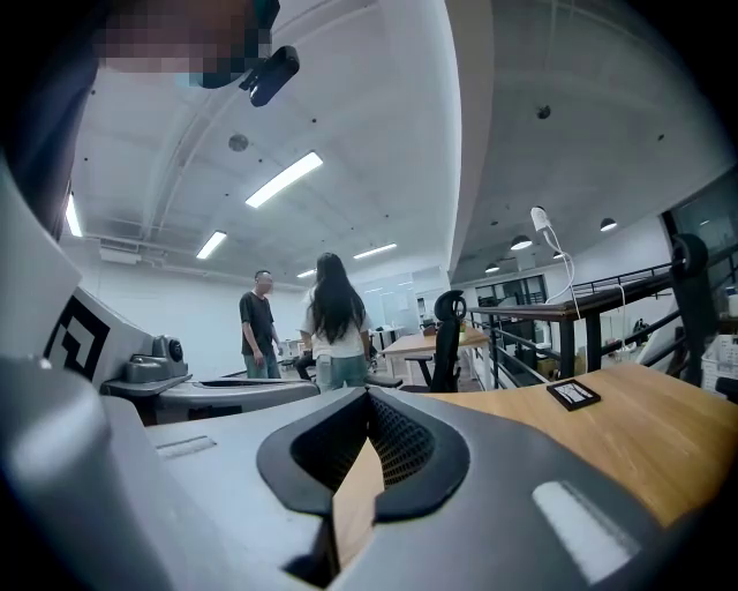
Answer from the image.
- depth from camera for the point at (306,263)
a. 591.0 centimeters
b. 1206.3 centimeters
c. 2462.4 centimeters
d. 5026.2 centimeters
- a.
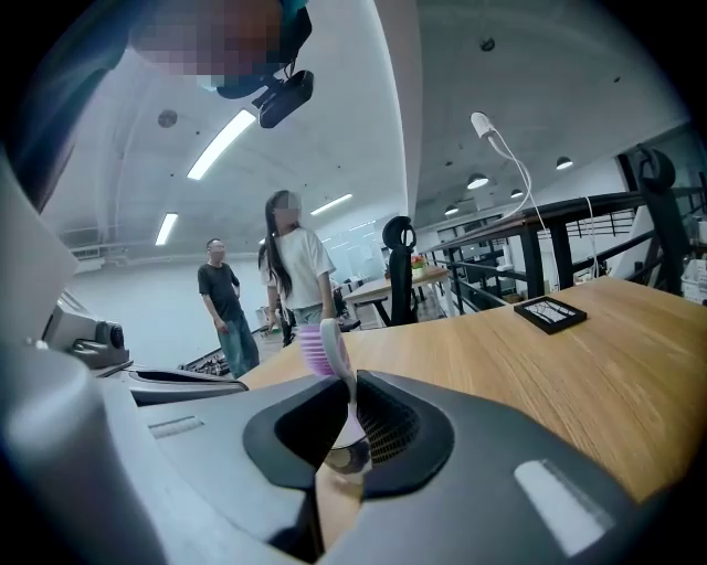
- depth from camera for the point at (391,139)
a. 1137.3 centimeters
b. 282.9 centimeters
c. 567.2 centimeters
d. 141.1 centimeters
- b.
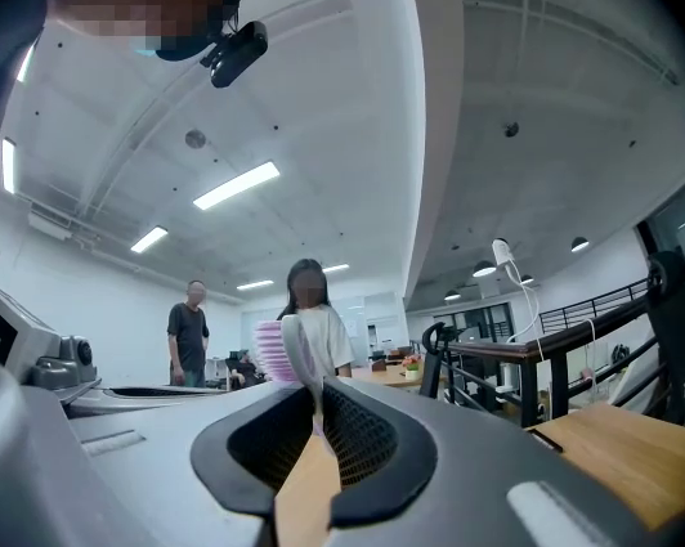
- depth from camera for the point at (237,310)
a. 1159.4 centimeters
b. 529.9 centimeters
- b.
